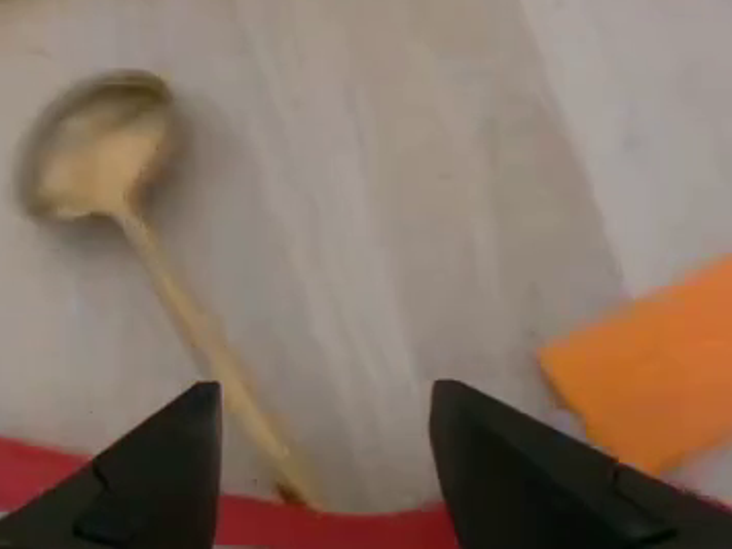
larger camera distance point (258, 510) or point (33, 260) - Point (33, 260).
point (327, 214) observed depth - 16.9 cm.
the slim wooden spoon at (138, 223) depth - 15.9 cm.
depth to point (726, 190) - 16.2 cm.
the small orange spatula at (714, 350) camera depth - 14.9 cm.
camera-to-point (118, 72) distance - 18.1 cm.
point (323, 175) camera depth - 17.3 cm.
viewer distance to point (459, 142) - 17.2 cm.
